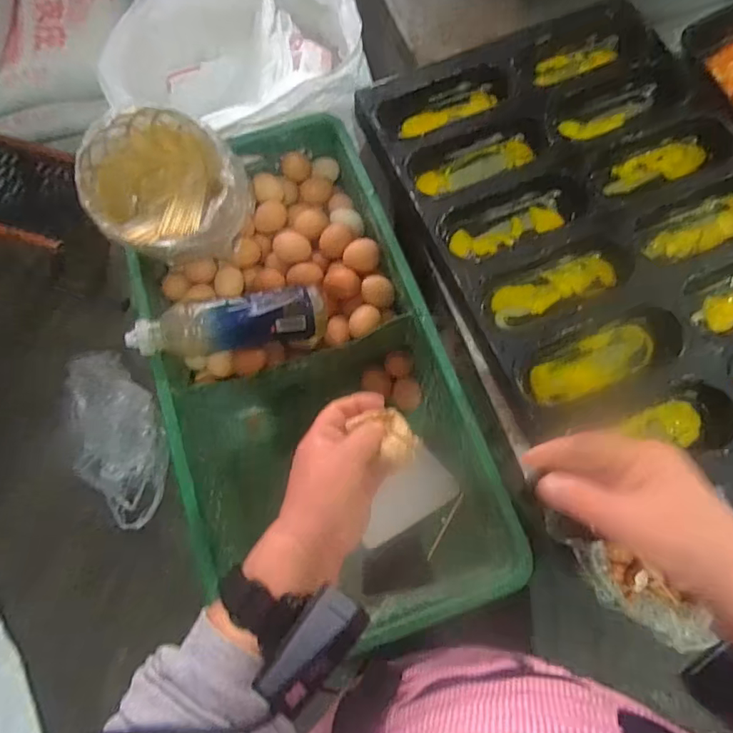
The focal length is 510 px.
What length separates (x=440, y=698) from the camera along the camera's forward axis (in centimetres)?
37.4

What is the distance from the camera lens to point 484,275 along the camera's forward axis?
56.8 cm

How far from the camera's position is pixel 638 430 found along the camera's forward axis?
0.531 m

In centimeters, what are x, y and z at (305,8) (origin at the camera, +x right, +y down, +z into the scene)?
(-9.9, -57.8, 80.3)

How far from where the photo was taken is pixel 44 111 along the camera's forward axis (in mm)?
1376

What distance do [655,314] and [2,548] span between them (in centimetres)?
140.3

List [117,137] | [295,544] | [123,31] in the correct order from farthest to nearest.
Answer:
[123,31] → [117,137] → [295,544]

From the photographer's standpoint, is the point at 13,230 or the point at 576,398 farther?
the point at 13,230

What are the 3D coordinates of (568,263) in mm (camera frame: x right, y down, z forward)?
(240, -123, 597)

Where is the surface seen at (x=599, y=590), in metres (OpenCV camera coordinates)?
(0.429, 0.411, 0.935)

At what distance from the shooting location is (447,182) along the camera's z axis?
0.652 metres

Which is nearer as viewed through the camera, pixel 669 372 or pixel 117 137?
pixel 669 372

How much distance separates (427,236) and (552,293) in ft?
0.535

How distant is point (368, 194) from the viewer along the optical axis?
66.2cm

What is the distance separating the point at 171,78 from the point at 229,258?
44.3 centimetres

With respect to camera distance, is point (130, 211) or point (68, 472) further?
point (68, 472)

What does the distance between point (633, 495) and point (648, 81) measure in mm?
614

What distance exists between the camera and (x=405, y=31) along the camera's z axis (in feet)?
2.579

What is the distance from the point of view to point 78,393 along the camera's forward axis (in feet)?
3.899

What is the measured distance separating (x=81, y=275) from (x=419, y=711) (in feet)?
5.246

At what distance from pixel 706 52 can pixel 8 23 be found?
1.551 metres

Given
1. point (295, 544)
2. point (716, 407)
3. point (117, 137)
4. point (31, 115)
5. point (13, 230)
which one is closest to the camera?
point (295, 544)

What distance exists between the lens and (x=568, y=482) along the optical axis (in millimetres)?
326
